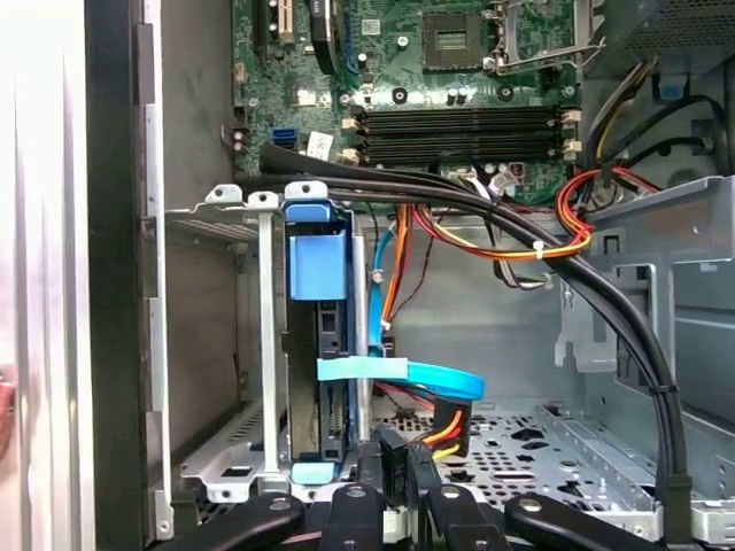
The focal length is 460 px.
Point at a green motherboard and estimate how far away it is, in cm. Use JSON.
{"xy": [411, 54], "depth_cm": 32.2}
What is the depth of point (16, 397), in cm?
35.5
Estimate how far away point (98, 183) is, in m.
0.172
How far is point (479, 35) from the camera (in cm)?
31.8
